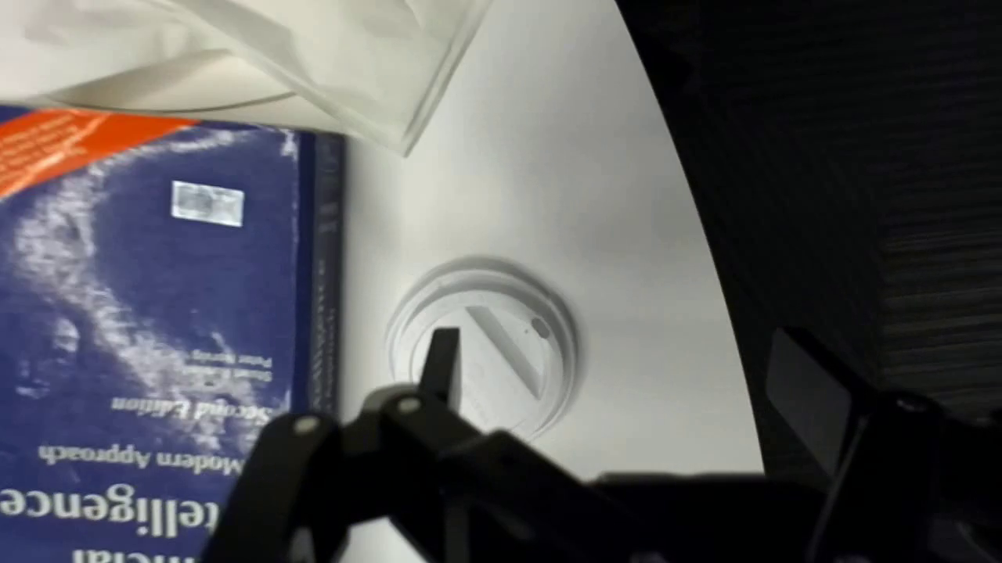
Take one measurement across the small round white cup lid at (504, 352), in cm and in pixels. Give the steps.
Real size ≈ 8.9 cm
Endpoints: (408, 295), (571, 391)
Size in pixels = √((571 − 408)² + (391 − 295)²) = 189 px
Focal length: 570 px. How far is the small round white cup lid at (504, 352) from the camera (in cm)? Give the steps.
Depth = focal length × real size / size in pixels = 570 × 8.9 / 189 = 26.8 cm
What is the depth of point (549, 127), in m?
0.25
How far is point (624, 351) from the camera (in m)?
0.27
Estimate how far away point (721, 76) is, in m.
0.97
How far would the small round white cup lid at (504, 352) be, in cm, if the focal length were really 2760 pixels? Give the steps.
Depth = focal length × real size / size in pixels = 2760 × 8.9 / 189 = 130.0 cm
